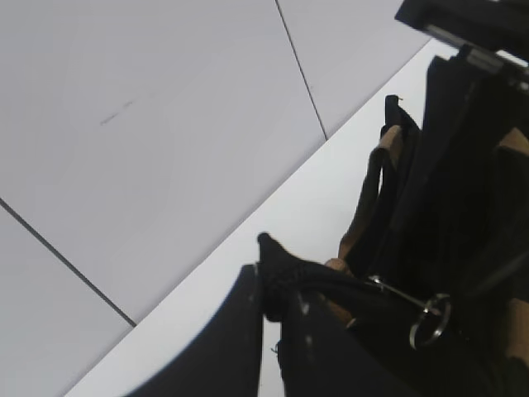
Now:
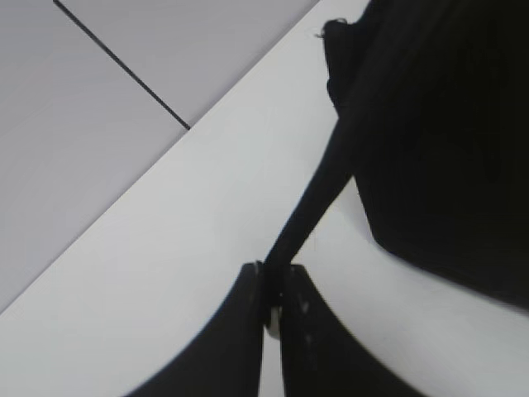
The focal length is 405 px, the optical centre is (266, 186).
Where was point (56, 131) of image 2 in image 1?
out of view
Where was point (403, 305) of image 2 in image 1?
out of view
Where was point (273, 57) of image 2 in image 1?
[219, 254]
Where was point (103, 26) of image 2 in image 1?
[65, 238]
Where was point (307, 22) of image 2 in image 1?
[248, 225]
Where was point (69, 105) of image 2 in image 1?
[16, 312]
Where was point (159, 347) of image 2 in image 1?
out of view
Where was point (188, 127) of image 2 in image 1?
[133, 322]
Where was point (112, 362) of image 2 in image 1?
out of view
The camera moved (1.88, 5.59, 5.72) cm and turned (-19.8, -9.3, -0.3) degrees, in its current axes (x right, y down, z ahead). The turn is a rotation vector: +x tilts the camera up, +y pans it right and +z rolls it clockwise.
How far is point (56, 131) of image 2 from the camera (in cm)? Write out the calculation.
Same point in image 1: out of view, so can't triangulate
Estimated depth ~ 43.3 cm
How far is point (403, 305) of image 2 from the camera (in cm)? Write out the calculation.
Same point in image 1: out of view, so can't triangulate
Estimated depth ~ 28.1 cm
